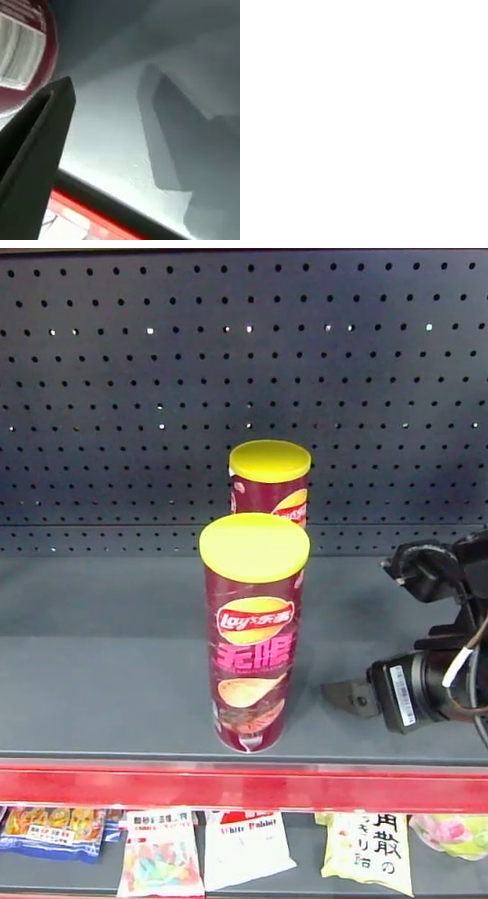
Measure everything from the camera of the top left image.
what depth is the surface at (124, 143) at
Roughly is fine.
7 in

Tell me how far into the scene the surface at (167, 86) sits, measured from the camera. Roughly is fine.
6 in

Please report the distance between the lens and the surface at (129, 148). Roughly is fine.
7 in

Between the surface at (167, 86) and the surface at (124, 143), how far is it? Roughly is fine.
1 in

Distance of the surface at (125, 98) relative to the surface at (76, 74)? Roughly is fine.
1 in

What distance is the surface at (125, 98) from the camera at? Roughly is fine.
7 in

